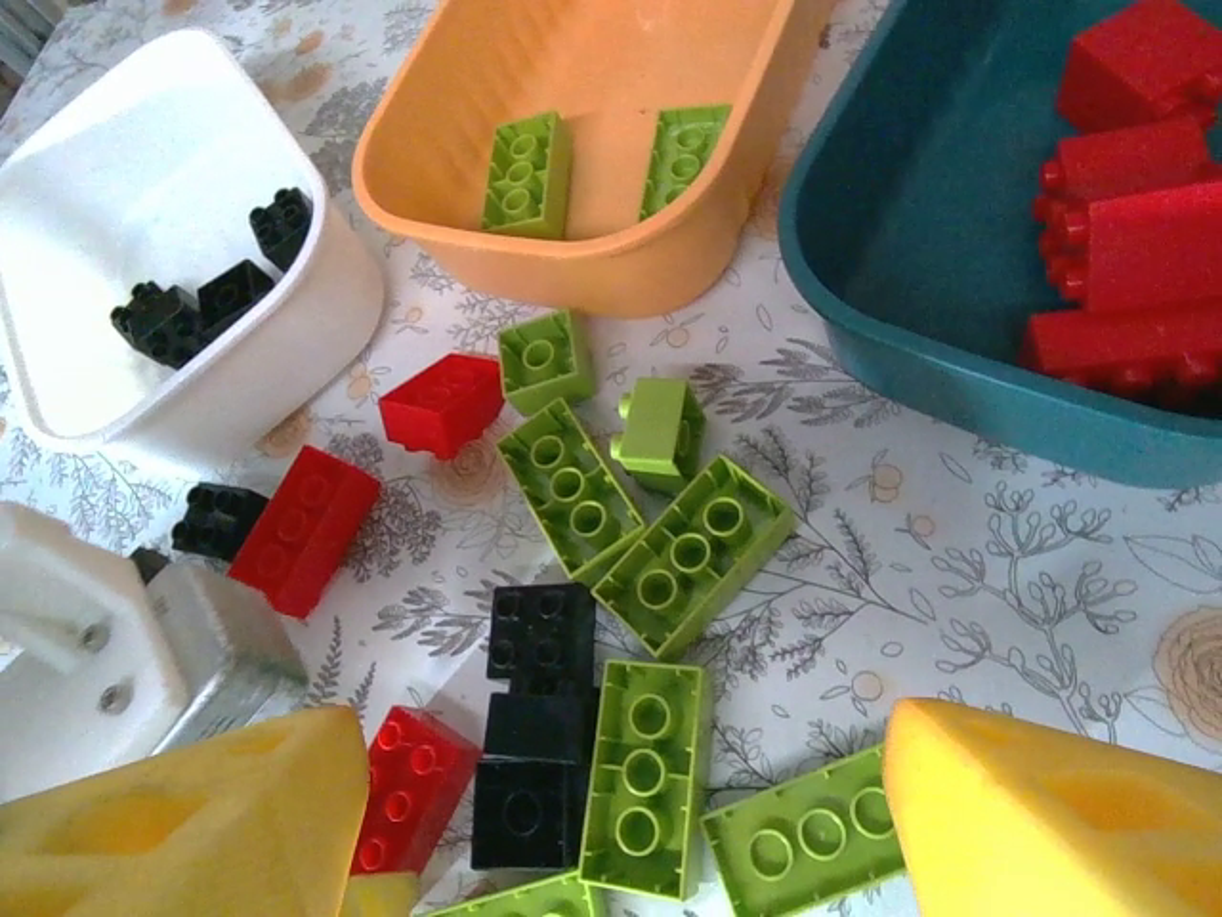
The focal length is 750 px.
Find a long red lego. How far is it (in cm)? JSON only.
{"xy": [294, 549], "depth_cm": 29.7}
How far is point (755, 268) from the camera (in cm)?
30.2
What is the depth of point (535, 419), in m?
0.28
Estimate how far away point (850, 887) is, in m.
0.20
